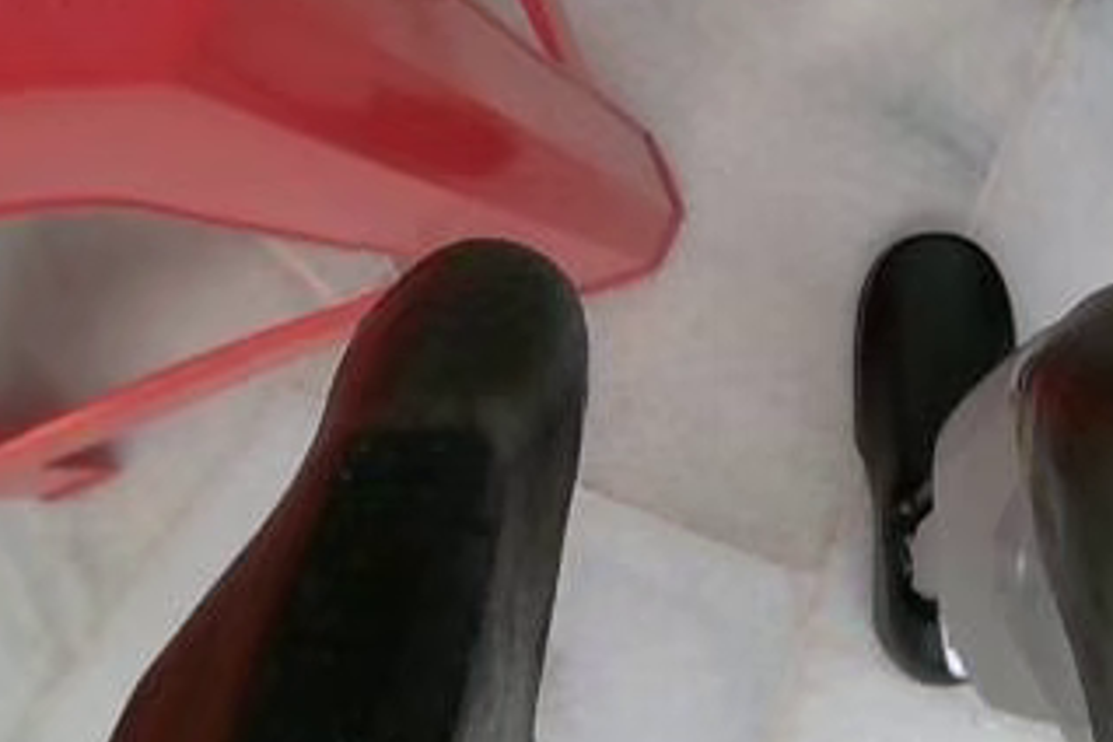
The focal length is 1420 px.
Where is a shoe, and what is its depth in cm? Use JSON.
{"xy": [932, 334], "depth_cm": 61.9}
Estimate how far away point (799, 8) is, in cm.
65.1
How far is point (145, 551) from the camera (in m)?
0.677
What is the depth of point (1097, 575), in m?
0.089
